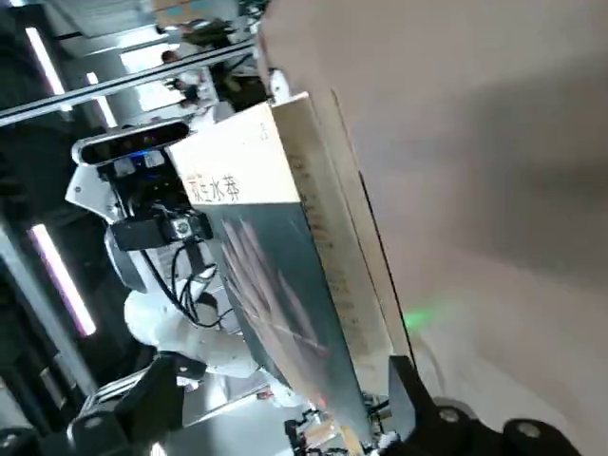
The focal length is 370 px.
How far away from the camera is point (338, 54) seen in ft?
2.611

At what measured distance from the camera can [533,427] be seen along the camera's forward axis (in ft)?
0.294

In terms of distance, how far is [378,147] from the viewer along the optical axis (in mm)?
778

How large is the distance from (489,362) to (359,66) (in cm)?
61.1

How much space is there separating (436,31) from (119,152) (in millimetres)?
434

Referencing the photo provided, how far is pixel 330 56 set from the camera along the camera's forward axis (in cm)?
84.2

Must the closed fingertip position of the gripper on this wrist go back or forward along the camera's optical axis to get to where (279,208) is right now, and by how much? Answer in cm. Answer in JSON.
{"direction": "forward", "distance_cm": 7.5}

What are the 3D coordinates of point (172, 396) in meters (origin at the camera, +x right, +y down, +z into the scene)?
(-0.049, 0.062, 0.136)

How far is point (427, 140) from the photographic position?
60.3 centimetres

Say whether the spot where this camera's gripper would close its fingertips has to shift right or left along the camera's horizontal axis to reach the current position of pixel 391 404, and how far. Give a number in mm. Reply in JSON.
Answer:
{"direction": "right", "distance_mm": 40}

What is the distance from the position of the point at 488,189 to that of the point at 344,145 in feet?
1.229

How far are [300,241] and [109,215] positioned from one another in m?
0.297

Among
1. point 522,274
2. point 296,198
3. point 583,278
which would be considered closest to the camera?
point 296,198

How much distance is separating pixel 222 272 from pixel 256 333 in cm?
6.8

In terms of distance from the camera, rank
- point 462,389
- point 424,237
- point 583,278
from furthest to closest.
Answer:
point 462,389
point 424,237
point 583,278

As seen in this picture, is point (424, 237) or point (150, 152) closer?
point (150, 152)

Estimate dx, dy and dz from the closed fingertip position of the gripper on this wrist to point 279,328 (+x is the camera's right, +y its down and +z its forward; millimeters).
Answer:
(-13, 28, 153)

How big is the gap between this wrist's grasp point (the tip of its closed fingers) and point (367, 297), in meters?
0.097

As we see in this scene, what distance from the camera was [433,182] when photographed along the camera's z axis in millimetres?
629

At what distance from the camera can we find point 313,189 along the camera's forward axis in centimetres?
21.7

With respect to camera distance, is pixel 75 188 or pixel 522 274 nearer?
pixel 75 188

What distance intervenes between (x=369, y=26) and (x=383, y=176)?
295 millimetres

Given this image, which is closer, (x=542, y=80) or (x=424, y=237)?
(x=542, y=80)

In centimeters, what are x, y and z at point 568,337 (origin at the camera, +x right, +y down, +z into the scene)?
(33.5, 13.8, 46.4)

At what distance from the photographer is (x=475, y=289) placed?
2.046ft

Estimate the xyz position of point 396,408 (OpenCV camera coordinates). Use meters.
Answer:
(0.031, 0.062, 0.125)

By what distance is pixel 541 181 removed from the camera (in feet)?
1.379
